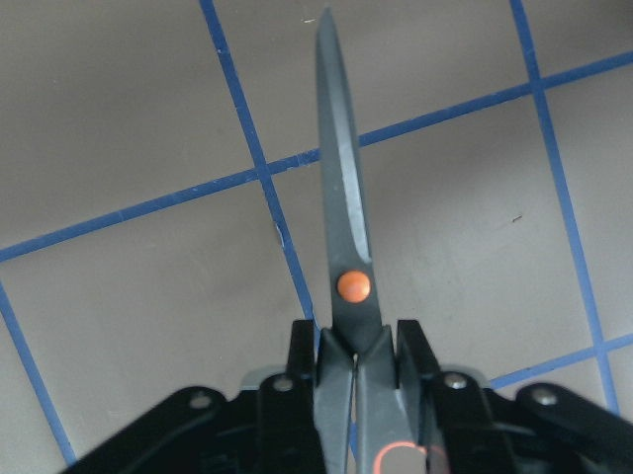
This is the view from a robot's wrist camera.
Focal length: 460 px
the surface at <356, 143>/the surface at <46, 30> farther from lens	surface at <46, 30>
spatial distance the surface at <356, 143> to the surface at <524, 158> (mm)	293
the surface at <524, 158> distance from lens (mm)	383
